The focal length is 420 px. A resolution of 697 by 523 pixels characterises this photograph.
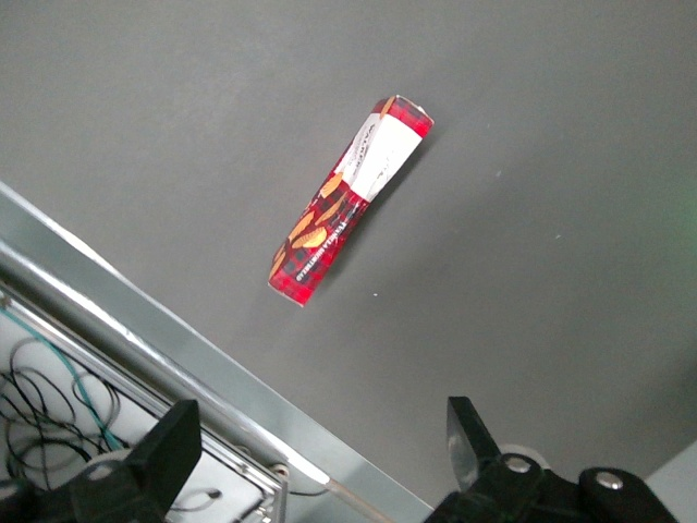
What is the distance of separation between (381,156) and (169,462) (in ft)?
0.988

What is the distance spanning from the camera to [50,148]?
1.494ft

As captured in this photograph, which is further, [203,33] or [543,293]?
[543,293]

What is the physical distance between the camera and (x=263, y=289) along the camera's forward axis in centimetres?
52.1

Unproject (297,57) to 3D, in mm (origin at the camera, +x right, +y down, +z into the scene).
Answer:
(-57, -223, 447)

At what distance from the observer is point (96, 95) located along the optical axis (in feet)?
1.453

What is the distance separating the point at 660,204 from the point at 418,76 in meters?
0.347

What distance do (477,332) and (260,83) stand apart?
405mm

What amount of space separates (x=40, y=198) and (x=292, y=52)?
323 millimetres

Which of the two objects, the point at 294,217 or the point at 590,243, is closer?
the point at 294,217

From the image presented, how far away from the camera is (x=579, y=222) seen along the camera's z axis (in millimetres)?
528

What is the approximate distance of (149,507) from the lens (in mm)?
84

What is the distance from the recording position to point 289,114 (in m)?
0.463

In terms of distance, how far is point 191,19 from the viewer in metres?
0.429

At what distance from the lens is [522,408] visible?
0.606 meters

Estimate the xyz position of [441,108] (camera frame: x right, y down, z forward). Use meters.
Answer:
(0.101, -0.179, 0.474)

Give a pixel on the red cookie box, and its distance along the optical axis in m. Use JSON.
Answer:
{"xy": [351, 202], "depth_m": 0.382}

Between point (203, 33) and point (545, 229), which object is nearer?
point (203, 33)
